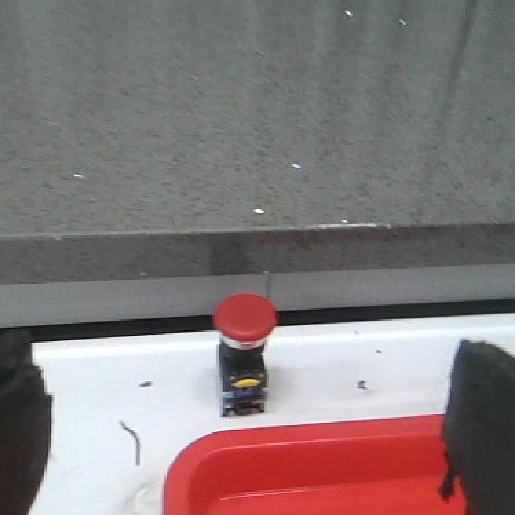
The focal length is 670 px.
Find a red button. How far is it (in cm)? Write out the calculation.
Pixel: (245, 318)
Opposite edges: (214, 318), (276, 318)
Size in pixels = 276 - 214 = 62 px
True size ~ 3.8 cm
Depth = focal length * true size / size in pixels = 670 * 3.8 / 62 = 41.1 cm
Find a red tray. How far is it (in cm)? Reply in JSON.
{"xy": [325, 507], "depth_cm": 39.1}
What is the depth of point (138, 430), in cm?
43.1
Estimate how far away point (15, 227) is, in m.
0.438
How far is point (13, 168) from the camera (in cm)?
49.6
